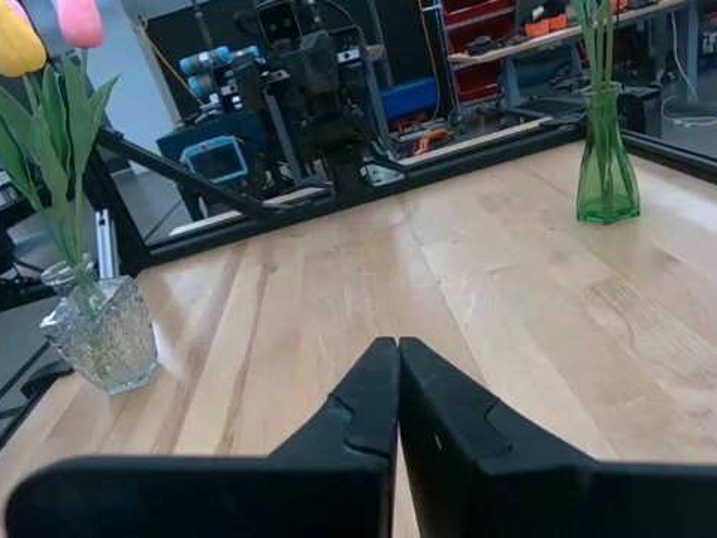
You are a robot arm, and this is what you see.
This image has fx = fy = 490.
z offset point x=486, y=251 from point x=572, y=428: 21.6 centimetres
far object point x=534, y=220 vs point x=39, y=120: point x=534, y=220
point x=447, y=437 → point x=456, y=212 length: 56.0 centimetres
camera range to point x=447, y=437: 6.8 centimetres
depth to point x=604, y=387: 30.0 centimetres
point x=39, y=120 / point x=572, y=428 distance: 40.6 centimetres
